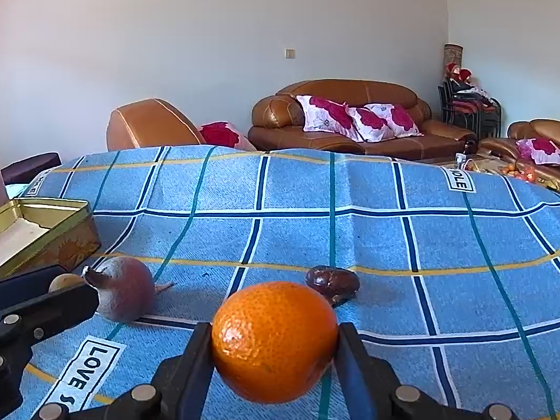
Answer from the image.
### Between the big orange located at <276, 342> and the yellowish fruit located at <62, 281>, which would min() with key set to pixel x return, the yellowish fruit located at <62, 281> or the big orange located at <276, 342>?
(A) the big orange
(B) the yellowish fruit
B

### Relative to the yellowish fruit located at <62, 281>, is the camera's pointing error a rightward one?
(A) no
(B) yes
B

